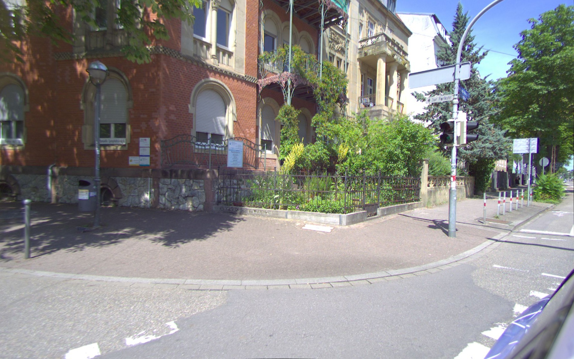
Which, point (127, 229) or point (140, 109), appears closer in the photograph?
point (127, 229)

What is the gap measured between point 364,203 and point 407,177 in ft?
8.65

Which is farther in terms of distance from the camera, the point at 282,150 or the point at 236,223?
the point at 282,150

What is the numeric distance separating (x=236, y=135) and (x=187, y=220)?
5104 mm

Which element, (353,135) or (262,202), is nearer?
(262,202)

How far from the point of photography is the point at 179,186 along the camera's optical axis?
9685mm

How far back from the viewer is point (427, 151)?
14861 mm

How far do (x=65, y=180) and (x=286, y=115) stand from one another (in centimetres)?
855

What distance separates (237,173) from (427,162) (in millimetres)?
8567

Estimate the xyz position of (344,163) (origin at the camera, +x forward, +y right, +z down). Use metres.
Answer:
(12.77, 2.62, -0.54)

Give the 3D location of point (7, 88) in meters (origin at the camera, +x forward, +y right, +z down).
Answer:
(11.60, -10.80, -3.31)

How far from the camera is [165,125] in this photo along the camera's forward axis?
1019cm

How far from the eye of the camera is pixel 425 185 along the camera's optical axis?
41.6 ft

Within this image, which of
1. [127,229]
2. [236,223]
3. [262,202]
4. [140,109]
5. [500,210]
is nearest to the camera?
[127,229]

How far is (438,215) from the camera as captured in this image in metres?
10.6

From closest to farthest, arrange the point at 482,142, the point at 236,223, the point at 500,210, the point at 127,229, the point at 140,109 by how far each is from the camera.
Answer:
the point at 127,229 → the point at 236,223 → the point at 140,109 → the point at 500,210 → the point at 482,142

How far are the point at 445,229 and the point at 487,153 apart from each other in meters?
13.3

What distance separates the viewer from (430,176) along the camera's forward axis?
13.5 metres

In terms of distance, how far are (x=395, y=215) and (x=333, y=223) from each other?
305cm

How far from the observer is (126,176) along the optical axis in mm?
10250

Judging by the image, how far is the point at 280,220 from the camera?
8.25m

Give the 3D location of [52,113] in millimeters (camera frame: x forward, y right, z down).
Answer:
(11160, -8684, -2253)

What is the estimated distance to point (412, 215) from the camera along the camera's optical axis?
10248 millimetres
